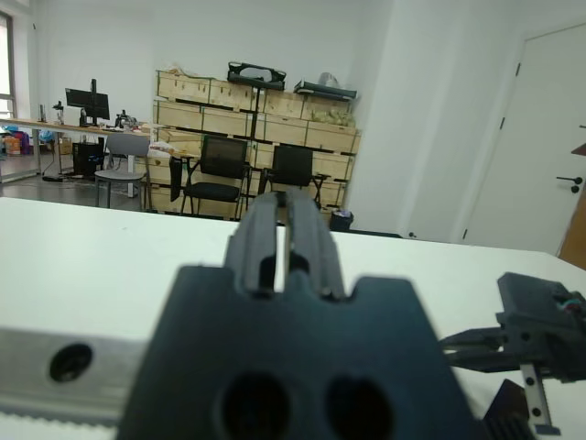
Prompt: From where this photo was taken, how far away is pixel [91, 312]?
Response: 304 millimetres.

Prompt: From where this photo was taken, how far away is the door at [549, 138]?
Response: 1903 millimetres.

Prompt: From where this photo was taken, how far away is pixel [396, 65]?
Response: 2419 millimetres.

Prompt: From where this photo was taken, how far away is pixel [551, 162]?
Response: 1876 millimetres.

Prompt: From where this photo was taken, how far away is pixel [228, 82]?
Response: 2742 millimetres.

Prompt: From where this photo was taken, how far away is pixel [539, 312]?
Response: 221 millimetres.

